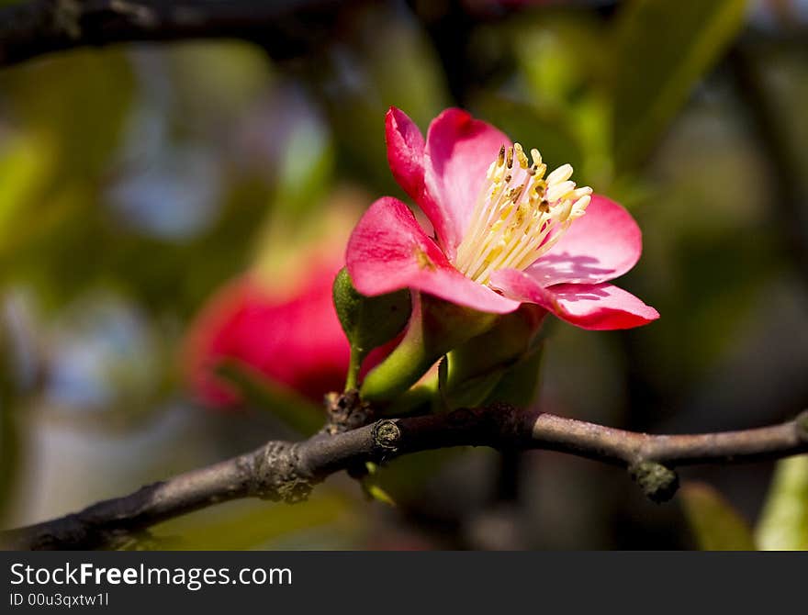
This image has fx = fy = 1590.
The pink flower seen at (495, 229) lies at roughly 19 centimetres from the camera.
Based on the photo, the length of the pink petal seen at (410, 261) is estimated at 2 centimetres.
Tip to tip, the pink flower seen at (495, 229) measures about 4 centimetres.
